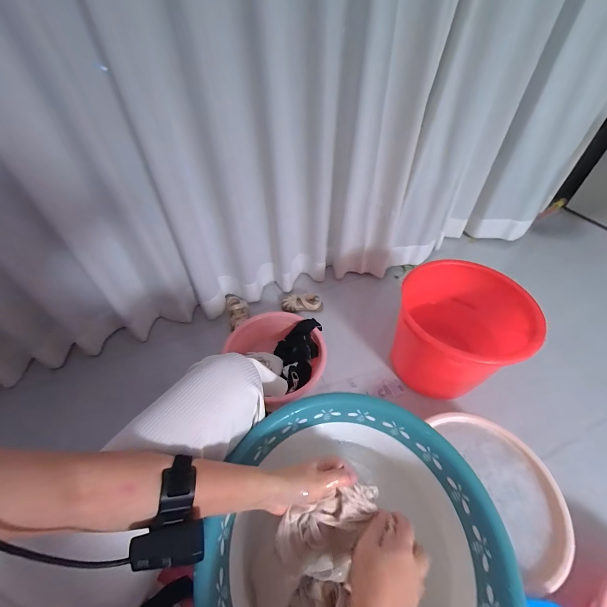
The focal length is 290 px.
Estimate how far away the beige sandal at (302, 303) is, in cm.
106.6
